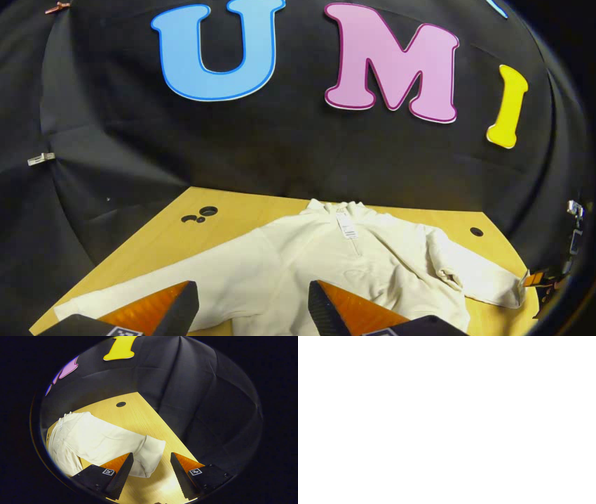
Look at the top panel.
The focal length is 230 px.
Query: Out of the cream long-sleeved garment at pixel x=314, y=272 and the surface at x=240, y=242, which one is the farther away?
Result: surface at x=240, y=242
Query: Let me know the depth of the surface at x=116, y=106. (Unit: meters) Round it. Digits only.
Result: 0.52
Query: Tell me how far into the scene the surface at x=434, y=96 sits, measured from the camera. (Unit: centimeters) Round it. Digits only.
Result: 45
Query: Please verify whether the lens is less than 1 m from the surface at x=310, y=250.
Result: Yes
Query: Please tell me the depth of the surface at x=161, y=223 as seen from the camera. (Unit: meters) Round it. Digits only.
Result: 0.50
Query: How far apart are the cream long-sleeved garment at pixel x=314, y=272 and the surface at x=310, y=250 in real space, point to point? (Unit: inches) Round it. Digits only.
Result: 3
